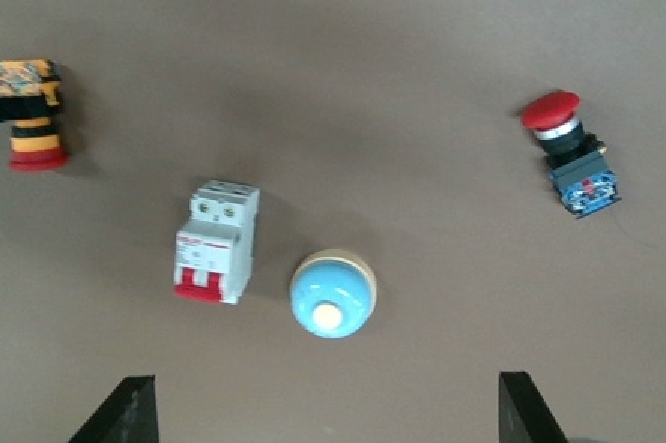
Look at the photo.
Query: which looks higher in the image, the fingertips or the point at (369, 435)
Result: The fingertips
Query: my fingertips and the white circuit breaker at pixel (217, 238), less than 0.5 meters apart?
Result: Yes
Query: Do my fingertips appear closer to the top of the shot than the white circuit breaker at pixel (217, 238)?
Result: No
